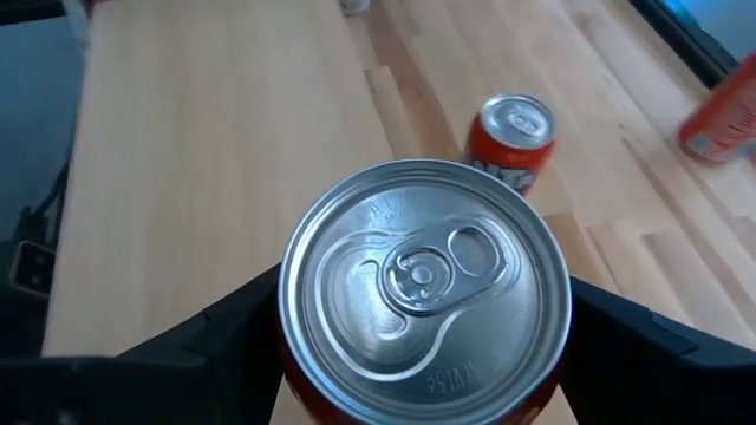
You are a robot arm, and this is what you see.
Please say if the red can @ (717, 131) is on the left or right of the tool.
right
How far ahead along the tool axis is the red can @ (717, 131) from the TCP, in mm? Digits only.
284
